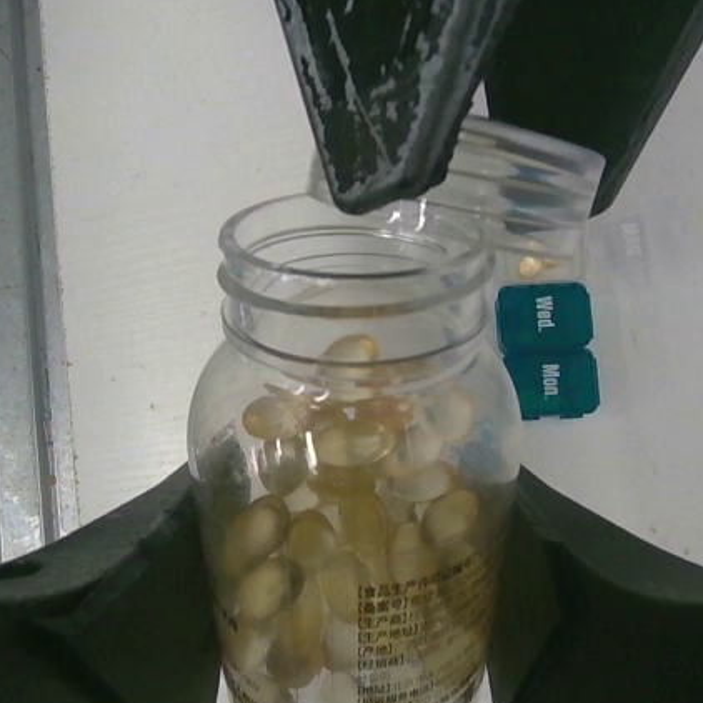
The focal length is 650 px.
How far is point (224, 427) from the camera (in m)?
0.08
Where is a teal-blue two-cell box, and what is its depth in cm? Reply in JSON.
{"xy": [547, 317], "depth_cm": 27.8}
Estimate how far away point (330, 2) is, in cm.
6.8
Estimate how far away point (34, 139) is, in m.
0.33
